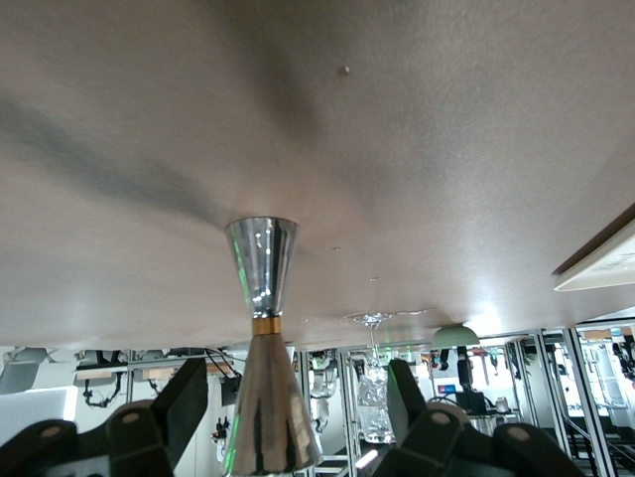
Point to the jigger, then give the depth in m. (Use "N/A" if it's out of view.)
x=259, y=269, 0.200 metres
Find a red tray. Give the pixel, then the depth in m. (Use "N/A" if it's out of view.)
N/A
